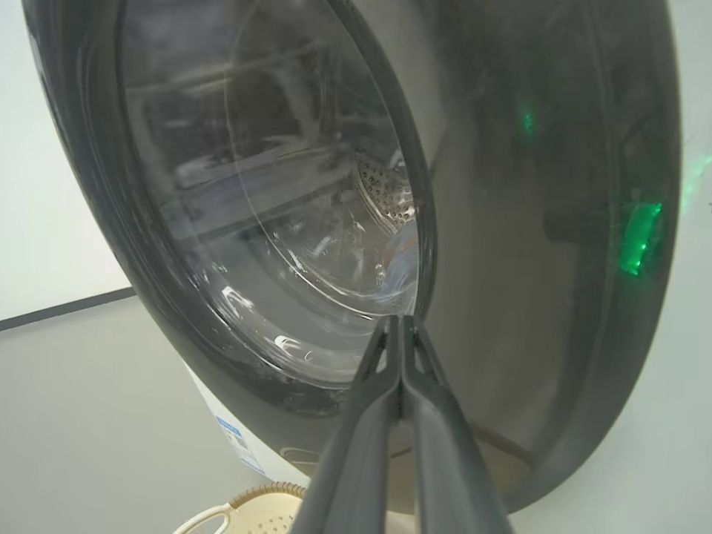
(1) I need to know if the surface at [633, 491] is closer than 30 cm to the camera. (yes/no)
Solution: Yes
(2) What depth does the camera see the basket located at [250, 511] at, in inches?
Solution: Close to 16.1 in.
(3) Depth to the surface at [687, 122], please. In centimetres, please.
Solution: Maybe 9.1 cm.
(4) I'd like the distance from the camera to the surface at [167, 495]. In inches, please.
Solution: About 23.3 in.
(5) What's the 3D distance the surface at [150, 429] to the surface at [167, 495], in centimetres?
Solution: The distance is about 19.4 cm.
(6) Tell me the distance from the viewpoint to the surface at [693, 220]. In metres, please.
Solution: About 0.100 m from the camera.
